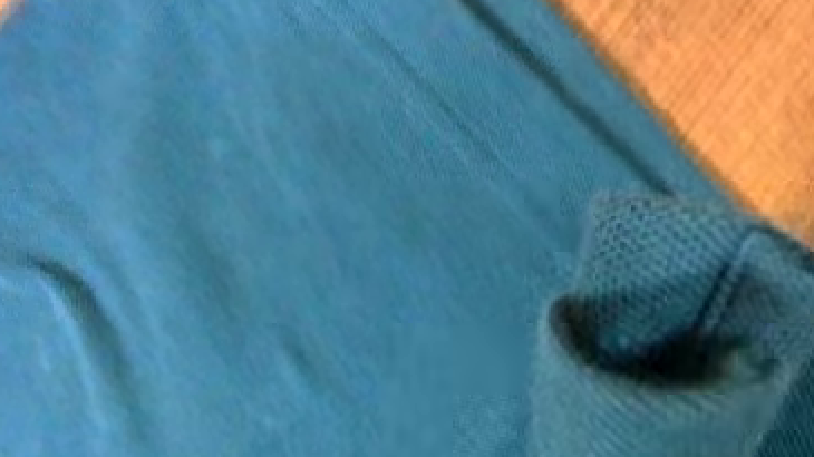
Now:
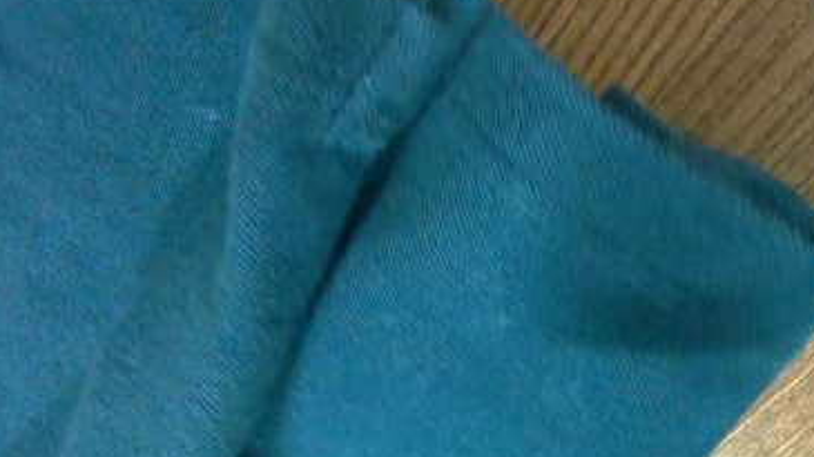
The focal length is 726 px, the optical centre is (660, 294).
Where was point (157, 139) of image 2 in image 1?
out of view
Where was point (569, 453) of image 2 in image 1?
out of view
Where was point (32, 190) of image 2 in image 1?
out of view
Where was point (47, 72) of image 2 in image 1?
[350, 390]
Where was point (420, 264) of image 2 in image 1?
out of view
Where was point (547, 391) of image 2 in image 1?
out of view
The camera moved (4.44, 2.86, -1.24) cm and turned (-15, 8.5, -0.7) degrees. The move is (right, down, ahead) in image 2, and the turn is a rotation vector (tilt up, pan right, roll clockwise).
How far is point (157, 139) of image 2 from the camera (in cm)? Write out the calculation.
In image 1: out of view, so can't triangulate
Depth by eye ≈ 15.6 cm
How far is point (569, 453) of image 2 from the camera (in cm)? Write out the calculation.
In image 1: out of view, so can't triangulate
Depth by eye ≈ 15.6 cm
